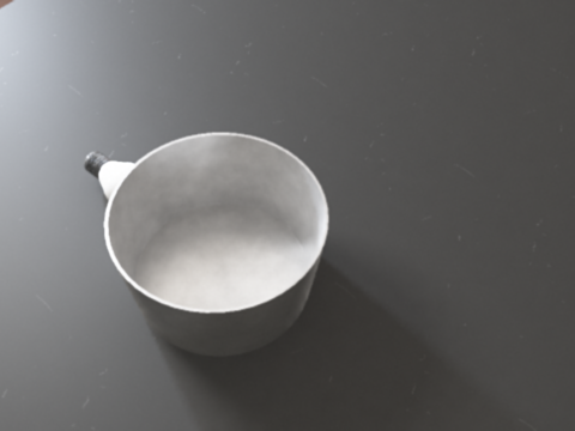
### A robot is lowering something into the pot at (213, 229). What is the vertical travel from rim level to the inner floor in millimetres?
roughly 100 mm

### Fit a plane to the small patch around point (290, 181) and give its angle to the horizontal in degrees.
roughly 84°

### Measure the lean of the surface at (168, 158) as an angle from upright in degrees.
roughly 6°

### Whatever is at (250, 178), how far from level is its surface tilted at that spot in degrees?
roughly 83°

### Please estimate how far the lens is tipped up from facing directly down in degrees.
roughly 37°

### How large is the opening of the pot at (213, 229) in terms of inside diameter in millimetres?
roughly 201 mm

